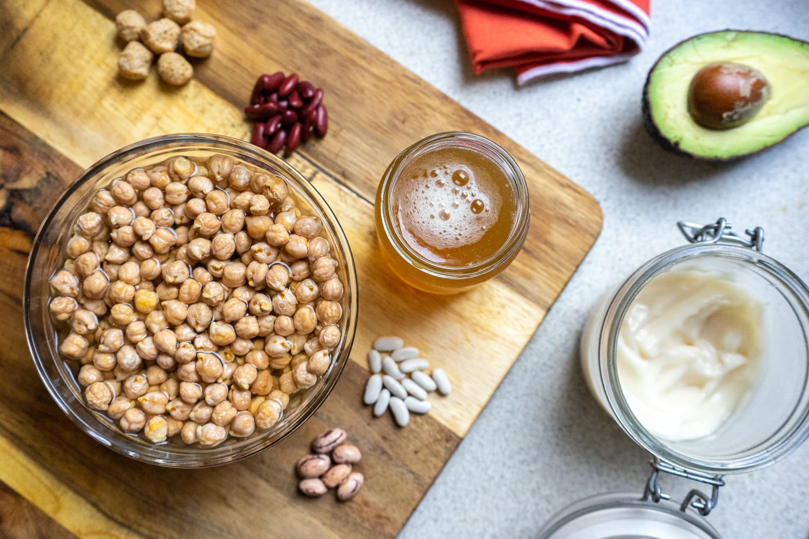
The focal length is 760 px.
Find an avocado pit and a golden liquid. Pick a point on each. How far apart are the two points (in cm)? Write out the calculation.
Avocado pit: at (727, 94), depth ≈ 36.6 cm
Golden liquid: at (449, 214), depth ≈ 33.8 cm
Offset across the image ≈ 14.7 cm
Depth offset = 36.6 - 33.8 = 2.8 cm
Total distance = √(offset across the image² + depth offset²) = √(14.7² + 2.8²) = 15.0 cm
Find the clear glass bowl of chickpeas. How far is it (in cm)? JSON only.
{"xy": [191, 301], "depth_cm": 33.1}
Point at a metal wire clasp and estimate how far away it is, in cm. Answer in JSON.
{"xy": [721, 233], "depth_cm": 34.4}
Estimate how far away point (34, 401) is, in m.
0.358
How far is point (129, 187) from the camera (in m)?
0.331
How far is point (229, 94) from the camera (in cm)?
37.1
